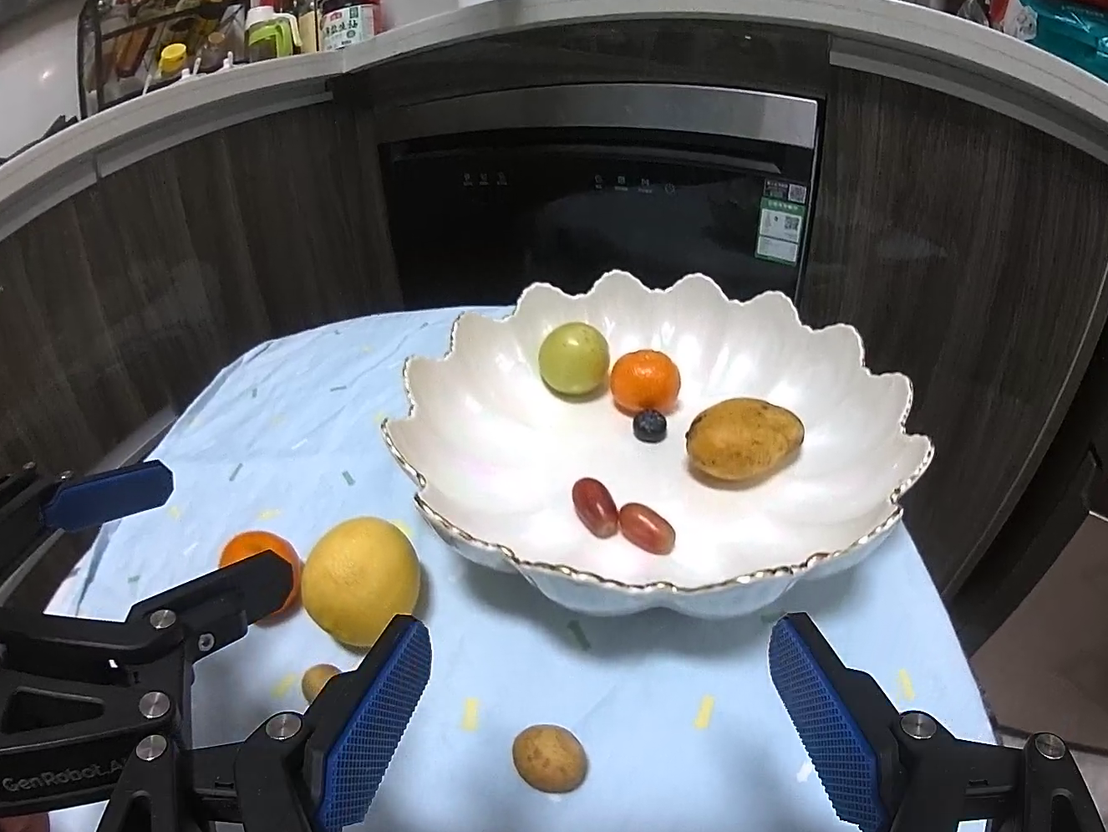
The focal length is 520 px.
Tell me which is wider in reality: the small brown round fruit at (547, 753) or the tangerine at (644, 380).
tangerine
If the robot picked up the small brown round fruit at (547, 753) and set it down at the white scalloped bowl at (496, 451), would the object move farther from the camera or closer to the camera?
farther
Image question: is the small brown round fruit at (547, 753) up or down from the white scalloped bowl at (496, 451)?
down
If the small brown round fruit at (547, 753) were slid to the blueberry, which way would it move in the image, down or up?
up
If the tangerine at (644, 380) had to go to where the white scalloped bowl at (496, 451) is, what would the move be in the camera's left/right, up/down and forward/back directions? In inches, please. Count right and up and forward as positive.
(-3.5, -1.8, -0.6)
To end up at the small brown round fruit at (547, 753), does the blueberry have to move farther from the camera or closer to it?
closer
